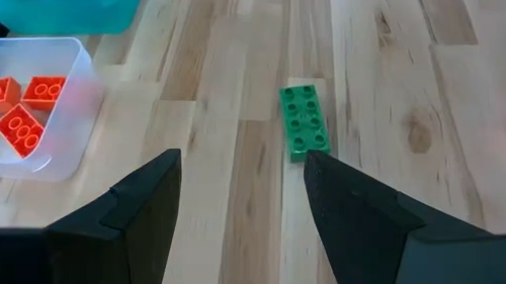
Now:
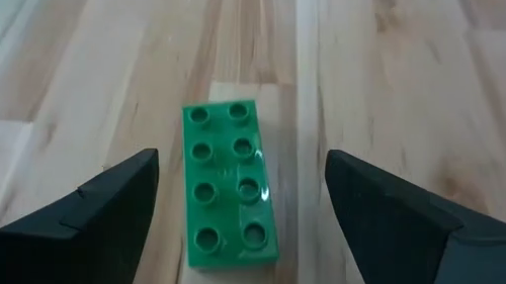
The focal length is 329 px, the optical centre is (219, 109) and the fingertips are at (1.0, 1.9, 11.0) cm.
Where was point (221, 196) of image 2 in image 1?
[302, 125]
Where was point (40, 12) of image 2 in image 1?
[184, 42]
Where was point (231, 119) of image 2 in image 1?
[304, 93]
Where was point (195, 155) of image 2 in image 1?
[289, 109]
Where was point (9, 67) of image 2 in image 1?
[174, 72]
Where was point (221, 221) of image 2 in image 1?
[304, 135]
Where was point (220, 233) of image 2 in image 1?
[304, 140]
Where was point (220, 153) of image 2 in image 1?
[300, 107]
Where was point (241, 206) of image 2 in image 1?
[312, 129]
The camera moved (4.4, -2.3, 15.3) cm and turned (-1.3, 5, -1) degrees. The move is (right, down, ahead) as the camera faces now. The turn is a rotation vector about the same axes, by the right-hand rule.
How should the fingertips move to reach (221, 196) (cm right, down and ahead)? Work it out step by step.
Same point in image 1: (302, 125)
Lens distortion: small
With the camera's turn undone = (302, 125) rotated by (1.3, -5, 1) degrees = (272, 118)
Parallax in y = 118 - 196 = -78 px
Pixels from centre = 118 - 109 = 9 px
Depth = (focal length · move down - pixels from centre · move ahead) / parallax = (329 · (-2.3) - 9 · 15.3) / (-78) = (-756.7 - 137.7) / (-78) = -894.4 / (-78) = 11.5 cm
Right of the camera = (x - centre x) · depth / focal length = (221 - 219) · 11.5 / 329 = 0.1 cm
Down from the camera = (y - centre y) · depth / focal length = (196 - 109) · 11.5 / 329 = 3.0 cm
Offset = (right, down, depth) - fingertips = (0.1, 3.0, 11.5) - (1.0, 1.9, 11.0) = (-0.9, 1.1, 0.5) cm
Would the fingertips close on that exact spot? maybe
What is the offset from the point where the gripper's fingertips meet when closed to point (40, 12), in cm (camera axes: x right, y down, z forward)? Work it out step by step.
Same point in image 1: (184, 42)
Lens distortion: small
With the camera's turn undone = (184, 42) rotated by (1.3, -5, 1) degrees = (156, 32)
Parallax in x = 156 - 40 = 116 px
Pixels from centre = 156 - 219 = -63 px
Depth = (focal length · move right - pixels from centre · move ahead) / parallax = (329 · 4.4 - (-63) · 15.3) / 116 = (1447.6 - (-963.9)) / 116 = 2411.5 / 116 = 20.8 cm
Right of the camera = (x - centre x) · depth / focal length = (40 - 219) · 20.8 / 329 = -11.3 cm
Down from the camera = (y - centre y) · depth / focal length = (12 - 109) · 20.8 / 329 = -6.1 cm
Offset = (right, down, depth) - fingertips = (-11.3, -6.1, 20.8) - (1.0, 1.9, 11.0) = (-12.3, -8.0, 9.8) cm
Would the fingertips close on that exact spot? no
